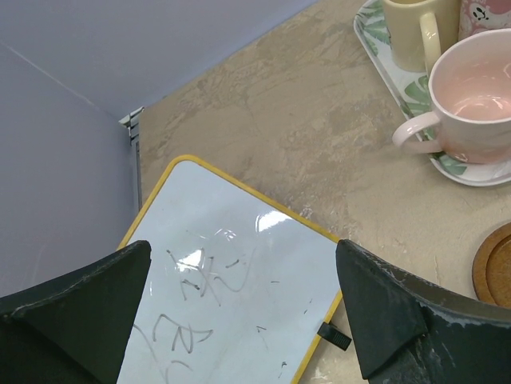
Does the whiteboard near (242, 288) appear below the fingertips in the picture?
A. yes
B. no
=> A.
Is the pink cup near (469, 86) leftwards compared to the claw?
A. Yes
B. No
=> B.
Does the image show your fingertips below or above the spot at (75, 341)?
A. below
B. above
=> B.
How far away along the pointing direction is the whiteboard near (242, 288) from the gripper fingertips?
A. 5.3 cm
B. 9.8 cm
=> A.
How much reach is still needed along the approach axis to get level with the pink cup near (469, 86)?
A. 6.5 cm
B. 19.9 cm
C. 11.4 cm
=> B.
